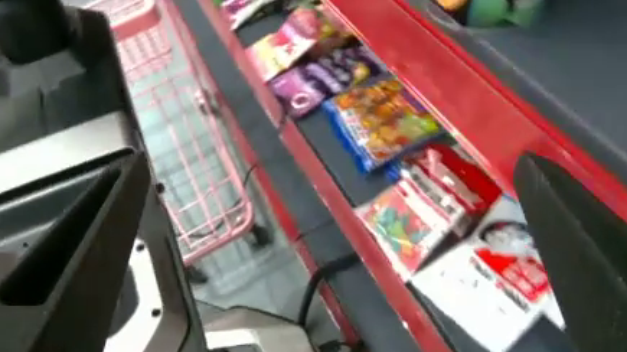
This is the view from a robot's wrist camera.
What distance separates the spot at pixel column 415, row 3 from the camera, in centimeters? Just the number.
28.9

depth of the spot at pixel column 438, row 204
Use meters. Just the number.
0.646

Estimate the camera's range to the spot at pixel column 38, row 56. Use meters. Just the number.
0.488

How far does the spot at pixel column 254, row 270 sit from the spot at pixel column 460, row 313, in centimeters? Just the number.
74.9

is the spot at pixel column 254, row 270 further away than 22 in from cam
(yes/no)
yes

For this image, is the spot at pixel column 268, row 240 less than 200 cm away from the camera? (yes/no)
yes

